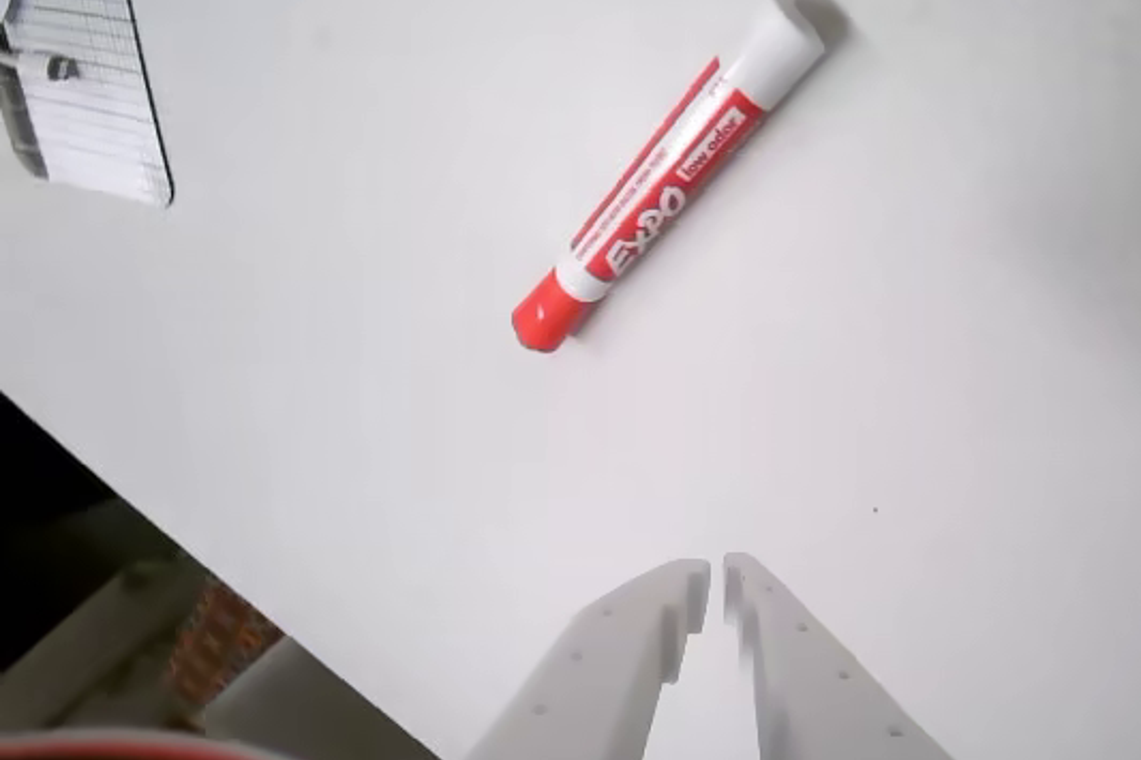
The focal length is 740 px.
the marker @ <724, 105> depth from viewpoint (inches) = 6
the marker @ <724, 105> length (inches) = 4
